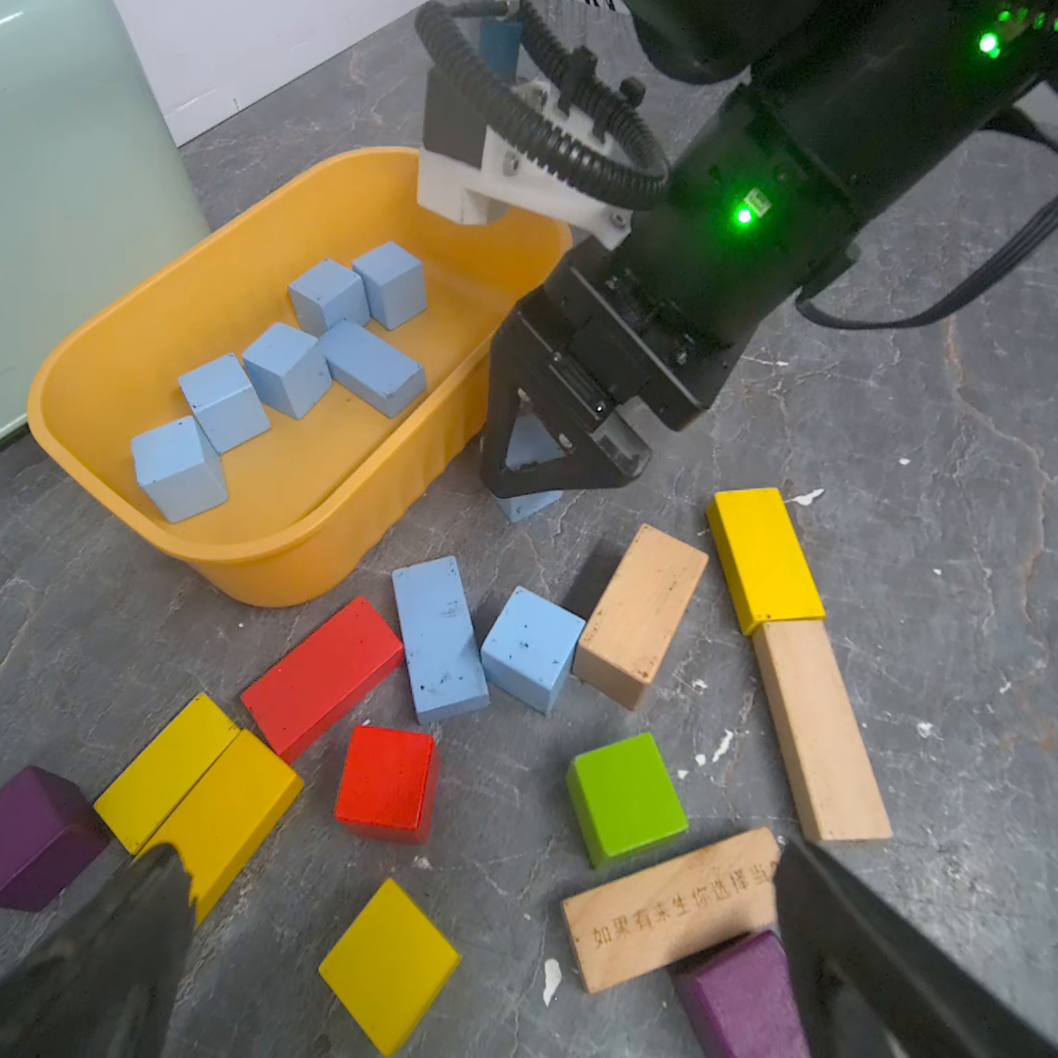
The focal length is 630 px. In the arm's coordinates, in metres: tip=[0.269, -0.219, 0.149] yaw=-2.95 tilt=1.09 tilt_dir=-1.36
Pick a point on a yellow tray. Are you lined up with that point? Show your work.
Yellow tray: pixel (195, 305)
Where the gripper would land, going straight down: (494, 921)
Error right in the picture ≈ -0.149 m
Error up in the picture ≈ 0.250 m
Picture right, in the arm's axes = (cos(yaw), sin(yaw)) = (cos(-2.95), sin(-2.95)) = (-0.982, -0.190)
Picture up, in the arm's axes = (-sin(yaw), cos(yaw)) = (0.190, -0.982)
Move = error right × picture right + error up × picture up = -0.149 × (-0.982, -0.190) + 0.250 × (0.190, -0.982) = (0.194, -0.217) m
Target = tip + move = (0.269, -0.219) + (0.194, -0.217) = (0.463, -0.436) m
Length of the move = √(0.194² + (-0.217)²) = 0.291 m
Lined up (within 0.02 m)? 0.291 ≥ 0.02, so no
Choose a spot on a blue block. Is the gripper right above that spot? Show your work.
Blue block: pixel (426, 586)
Where the gripper would land, going straight down: (494, 921)
Error right in the picture ≈ -0.027 m
Error up in the picture ≈ 0.112 m
Picture right, in the arm's axes = (cos(yaw), sin(yaw)) = (cos(-2.95), sin(-2.95)) = (-0.982, -0.190)
Picture up, in the arm's axes = (-sin(yaw), cos(yaw)) = (0.190, -0.982)
Move = error right × picture right + error up × picture up = -0.027 × (-0.982, -0.190) + 0.112 × (0.190, -0.982) = (0.048, -0.105) m
Target = tip + move = (0.269, -0.219) + (0.048, -0.105) = (0.317, -0.324) m
Length of the move = √(0.048² + (-0.105)²) = 0.115 m
Lined up (within 0.02 m)? 0.115 ≥ 0.02, so no
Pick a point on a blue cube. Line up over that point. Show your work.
Blue cube: pixel (176, 458)
Where the gripper would land, going straight down: (494, 921)
Error right in the picture ≈ -0.142 m
Error up in the picture ≈ 0.166 m
Picture right, in the arm's axes = (cos(yaw), sin(yaw)) = (cos(-2.95), sin(-2.95)) = (-0.982, -0.190)
Picture up, in the arm's axes = (-sin(yaw), cos(yaw)) = (0.190, -0.982)
Move = error right × picture right + error up × picture up = -0.142 × (-0.982, -0.190) + 0.166 × (0.190, -0.982) = (0.171, -0.136) m
Target = tip + move = (0.269, -0.219) + (0.171, -0.136) = (0.440, -0.355) m
Length of the move = √(0.171² + (-0.136)²) = 0.218 m
Already lined up (within 0.02 m)? 0.218 ≥ 0.02, so no
